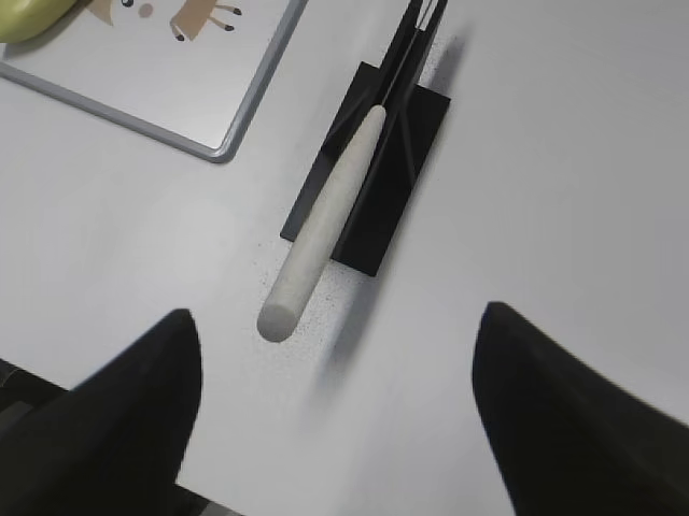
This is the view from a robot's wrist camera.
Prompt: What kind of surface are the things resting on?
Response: They are resting on a plain, smooth, pale grey or white surface.

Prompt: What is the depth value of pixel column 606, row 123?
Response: 422mm or so.

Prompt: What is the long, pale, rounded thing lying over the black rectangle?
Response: It looks like a white stick of chalk or a similar rod that is thicker at one end.

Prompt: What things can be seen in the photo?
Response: pale rod, black rectangular holder, grey-rimmed board or tray, part of a yellow-green object, dark gripper fingers

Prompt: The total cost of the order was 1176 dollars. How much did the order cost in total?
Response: The order cost 1176 dollars in total.

